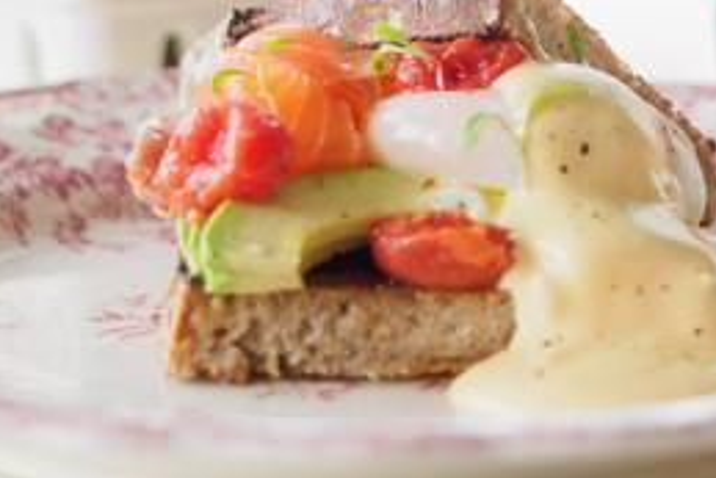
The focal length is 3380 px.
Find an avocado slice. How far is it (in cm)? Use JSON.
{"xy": [308, 225], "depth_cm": 54.6}
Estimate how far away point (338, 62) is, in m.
0.566
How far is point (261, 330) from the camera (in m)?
0.547
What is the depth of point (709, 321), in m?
0.527
